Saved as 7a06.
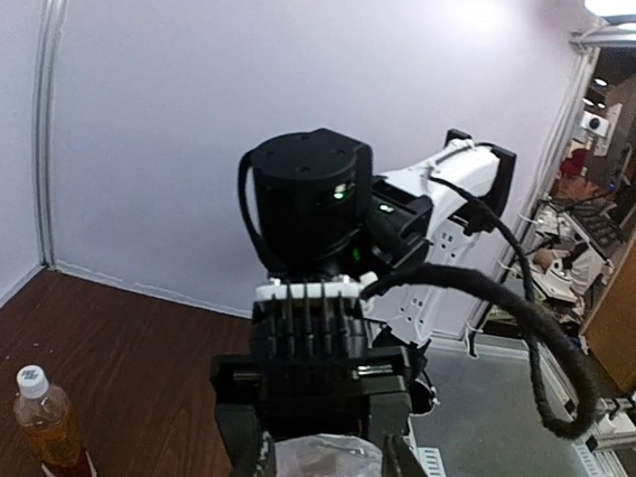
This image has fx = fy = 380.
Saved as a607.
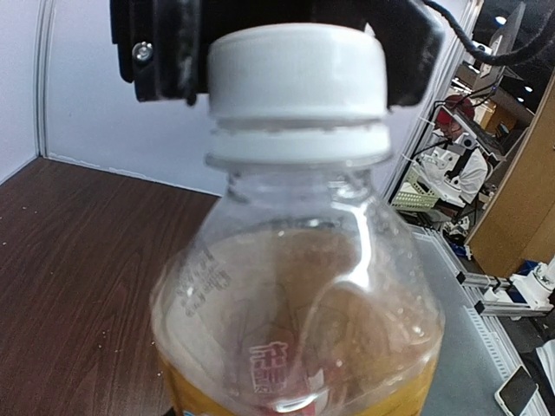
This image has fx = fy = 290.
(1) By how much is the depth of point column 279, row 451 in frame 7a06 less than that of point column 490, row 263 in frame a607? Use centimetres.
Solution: 222.4 cm.
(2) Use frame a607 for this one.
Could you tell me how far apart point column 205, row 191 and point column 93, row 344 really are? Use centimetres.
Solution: Approx. 48.1 cm.
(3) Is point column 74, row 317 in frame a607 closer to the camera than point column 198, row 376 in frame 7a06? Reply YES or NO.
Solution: YES.
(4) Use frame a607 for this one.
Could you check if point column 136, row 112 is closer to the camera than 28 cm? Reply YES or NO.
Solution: NO.
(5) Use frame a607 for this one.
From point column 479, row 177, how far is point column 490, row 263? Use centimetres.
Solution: Approx. 167.5 cm.
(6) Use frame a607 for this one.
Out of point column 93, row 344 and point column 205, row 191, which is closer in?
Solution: Point column 93, row 344.
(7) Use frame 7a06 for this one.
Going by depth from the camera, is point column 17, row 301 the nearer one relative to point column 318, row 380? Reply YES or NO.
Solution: NO.
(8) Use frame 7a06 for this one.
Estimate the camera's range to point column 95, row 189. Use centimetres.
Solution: Approx. 69.1 cm.
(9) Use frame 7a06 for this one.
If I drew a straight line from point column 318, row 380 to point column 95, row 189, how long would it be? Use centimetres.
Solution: Approx. 72.1 cm.
